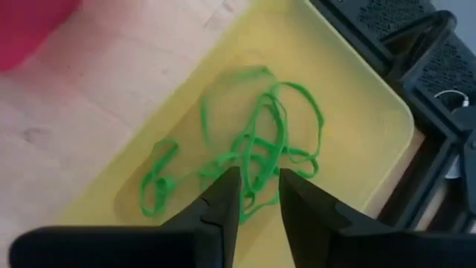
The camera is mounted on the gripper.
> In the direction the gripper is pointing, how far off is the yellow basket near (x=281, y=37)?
Roughly 12.3 centimeters
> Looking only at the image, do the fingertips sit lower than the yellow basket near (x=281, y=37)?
Yes
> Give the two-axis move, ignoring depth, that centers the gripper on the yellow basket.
Right 2.5 centimeters; up 6.1 centimeters
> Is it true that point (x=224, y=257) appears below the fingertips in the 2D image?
Yes
